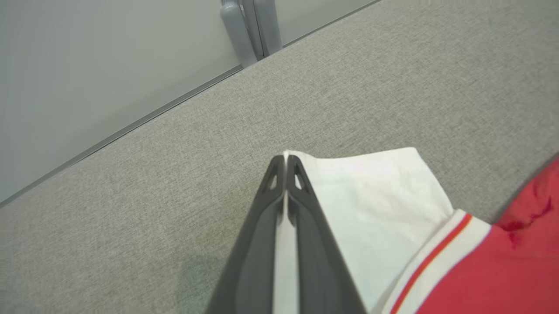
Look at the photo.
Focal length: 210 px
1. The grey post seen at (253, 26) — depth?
Approximately 45.0 cm.
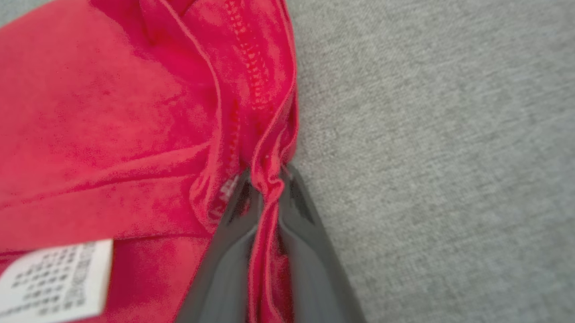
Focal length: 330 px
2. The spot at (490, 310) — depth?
Approximately 8.0 cm.
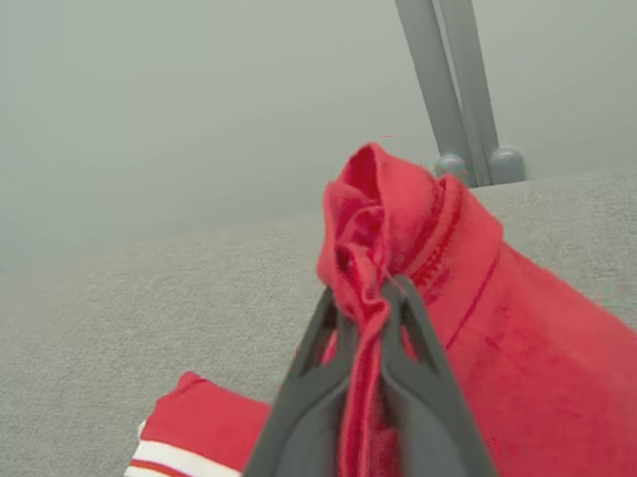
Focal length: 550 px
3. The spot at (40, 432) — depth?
Approximately 34.2 cm.
